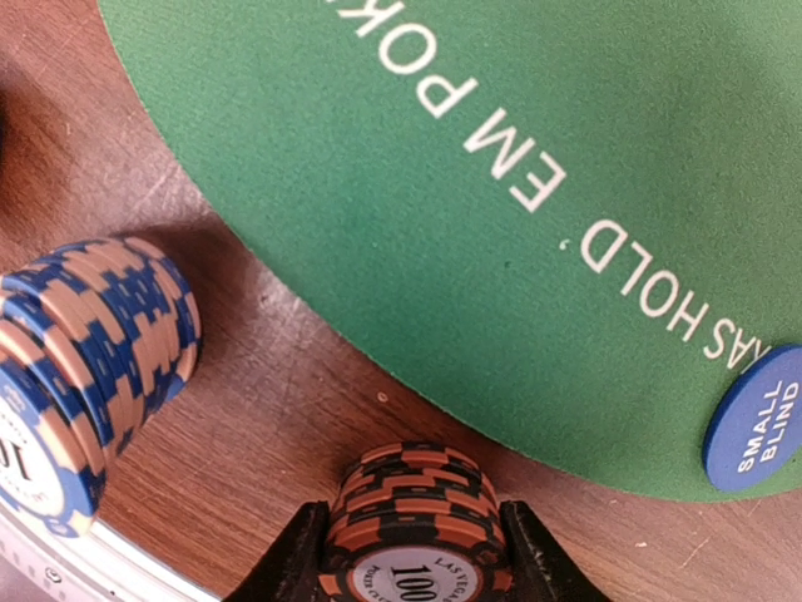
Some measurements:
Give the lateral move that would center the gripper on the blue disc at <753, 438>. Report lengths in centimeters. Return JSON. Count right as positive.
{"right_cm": 9.7}
